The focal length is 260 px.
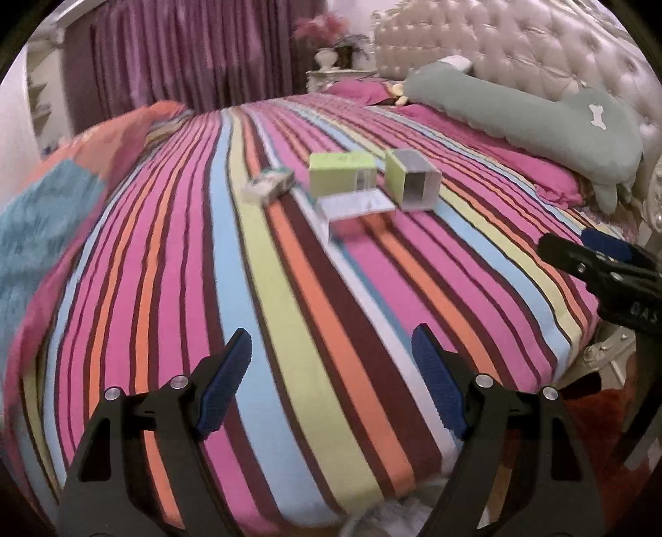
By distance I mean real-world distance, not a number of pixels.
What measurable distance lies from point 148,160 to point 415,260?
769 mm

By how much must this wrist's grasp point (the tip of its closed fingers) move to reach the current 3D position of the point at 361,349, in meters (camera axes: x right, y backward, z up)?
(0.023, -0.052, -0.025)

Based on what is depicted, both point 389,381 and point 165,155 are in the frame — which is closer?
point 389,381

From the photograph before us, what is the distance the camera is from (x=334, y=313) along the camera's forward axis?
0.21 meters

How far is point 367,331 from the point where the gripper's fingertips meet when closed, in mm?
70

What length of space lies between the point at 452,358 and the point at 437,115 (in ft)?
2.69

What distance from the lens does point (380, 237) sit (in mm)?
272

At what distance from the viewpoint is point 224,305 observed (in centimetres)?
21.2

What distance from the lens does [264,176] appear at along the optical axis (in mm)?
337

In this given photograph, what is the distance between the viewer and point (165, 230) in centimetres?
29.9

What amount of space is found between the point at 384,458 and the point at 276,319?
0.448 feet

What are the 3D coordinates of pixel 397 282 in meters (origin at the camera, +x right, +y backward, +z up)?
(0.061, -0.226, -0.013)

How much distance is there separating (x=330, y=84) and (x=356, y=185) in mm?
1529

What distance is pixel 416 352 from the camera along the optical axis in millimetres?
106

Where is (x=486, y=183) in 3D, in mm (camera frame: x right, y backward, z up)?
(279, -376, 153)

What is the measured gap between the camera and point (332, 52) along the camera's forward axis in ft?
4.85

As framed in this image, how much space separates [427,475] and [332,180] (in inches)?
12.53

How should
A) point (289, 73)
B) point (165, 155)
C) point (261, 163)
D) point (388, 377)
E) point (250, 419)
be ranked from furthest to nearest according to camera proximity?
point (289, 73), point (165, 155), point (261, 163), point (388, 377), point (250, 419)

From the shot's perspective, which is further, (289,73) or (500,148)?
(289,73)

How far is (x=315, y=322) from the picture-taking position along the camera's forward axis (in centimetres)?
20.0

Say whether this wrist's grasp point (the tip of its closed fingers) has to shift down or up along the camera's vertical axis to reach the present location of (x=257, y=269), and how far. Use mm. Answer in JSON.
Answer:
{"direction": "up", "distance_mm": 33}

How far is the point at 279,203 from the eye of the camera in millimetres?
326

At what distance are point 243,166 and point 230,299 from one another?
30.8 cm

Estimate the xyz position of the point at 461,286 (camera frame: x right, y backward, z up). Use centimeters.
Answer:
(12.4, -21.9, -1.7)

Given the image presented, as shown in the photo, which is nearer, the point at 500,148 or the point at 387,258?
the point at 387,258

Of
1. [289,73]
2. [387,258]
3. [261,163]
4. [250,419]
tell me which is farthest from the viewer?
[289,73]

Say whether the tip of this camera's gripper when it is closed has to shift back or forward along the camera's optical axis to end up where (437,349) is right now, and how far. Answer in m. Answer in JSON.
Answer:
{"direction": "back", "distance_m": 0.043}
